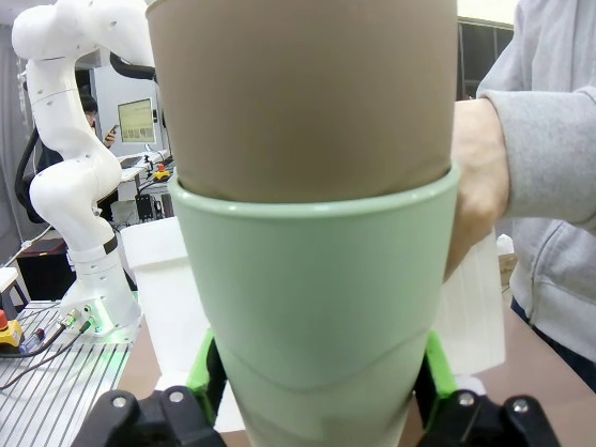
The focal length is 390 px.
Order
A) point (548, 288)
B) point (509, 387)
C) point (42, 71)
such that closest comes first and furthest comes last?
1. point (509, 387)
2. point (548, 288)
3. point (42, 71)

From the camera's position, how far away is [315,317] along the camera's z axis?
0.257 ft

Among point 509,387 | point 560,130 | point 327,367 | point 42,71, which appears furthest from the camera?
point 42,71

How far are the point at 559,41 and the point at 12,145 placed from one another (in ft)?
16.985

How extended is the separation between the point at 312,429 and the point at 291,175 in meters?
0.074

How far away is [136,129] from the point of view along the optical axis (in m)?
3.051

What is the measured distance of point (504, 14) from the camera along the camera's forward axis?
541.5cm

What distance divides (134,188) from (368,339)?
8.289 ft

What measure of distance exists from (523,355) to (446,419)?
1.557 feet

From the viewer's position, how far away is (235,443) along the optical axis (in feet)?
1.210

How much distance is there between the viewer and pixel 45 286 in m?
1.973

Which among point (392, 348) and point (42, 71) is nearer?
point (392, 348)

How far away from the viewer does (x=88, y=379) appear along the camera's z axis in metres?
0.648

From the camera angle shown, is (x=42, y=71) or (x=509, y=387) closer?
(x=509, y=387)

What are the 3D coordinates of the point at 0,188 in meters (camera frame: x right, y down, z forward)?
(-3.443, -0.409, 3.480)

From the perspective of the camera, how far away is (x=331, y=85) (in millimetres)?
61

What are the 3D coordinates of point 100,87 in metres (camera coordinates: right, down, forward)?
(-2.016, -1.395, 3.377)

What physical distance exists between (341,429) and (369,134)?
0.081 m

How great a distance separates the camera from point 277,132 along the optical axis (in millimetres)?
65

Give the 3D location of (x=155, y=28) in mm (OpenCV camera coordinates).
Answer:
(-29, -40, 67)

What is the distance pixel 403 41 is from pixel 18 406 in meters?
0.845

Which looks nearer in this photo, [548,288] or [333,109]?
[333,109]

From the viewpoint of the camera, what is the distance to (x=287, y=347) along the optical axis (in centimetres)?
8.4
